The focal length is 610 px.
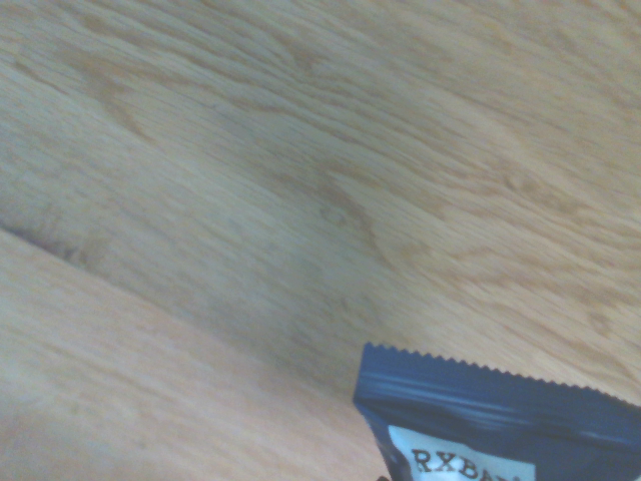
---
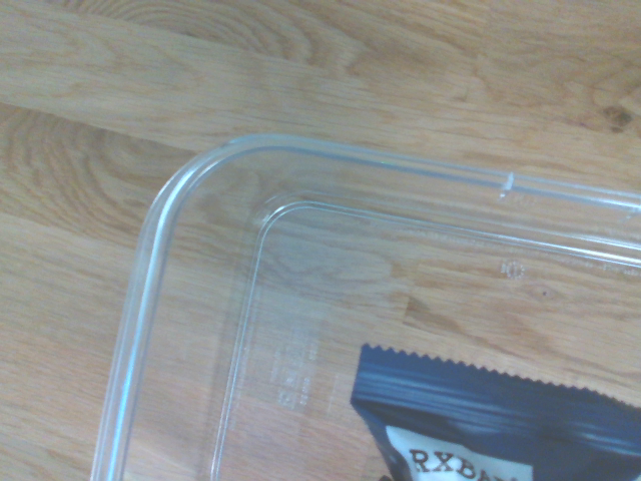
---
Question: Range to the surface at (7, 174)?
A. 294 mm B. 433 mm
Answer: A

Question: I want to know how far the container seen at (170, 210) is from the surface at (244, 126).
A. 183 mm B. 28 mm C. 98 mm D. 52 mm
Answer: D

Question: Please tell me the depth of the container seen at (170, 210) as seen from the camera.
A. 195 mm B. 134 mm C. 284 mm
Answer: C

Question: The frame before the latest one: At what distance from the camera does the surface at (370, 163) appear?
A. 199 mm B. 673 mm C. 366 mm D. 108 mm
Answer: A

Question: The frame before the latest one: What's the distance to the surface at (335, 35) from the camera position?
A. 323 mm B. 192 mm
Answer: B

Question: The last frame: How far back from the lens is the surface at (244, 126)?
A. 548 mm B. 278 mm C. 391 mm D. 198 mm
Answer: B

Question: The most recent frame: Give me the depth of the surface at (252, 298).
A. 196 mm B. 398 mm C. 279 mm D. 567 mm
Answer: C

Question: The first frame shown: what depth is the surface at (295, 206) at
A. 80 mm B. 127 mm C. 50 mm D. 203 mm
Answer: D

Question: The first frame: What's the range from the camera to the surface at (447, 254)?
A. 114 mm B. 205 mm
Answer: B

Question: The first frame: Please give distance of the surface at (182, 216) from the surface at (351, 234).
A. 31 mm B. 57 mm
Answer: B

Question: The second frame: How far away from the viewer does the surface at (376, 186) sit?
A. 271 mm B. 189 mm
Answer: A

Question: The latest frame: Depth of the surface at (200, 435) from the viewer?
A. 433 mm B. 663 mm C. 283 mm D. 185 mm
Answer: C

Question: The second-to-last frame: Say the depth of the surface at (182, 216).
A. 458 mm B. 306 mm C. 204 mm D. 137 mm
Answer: C

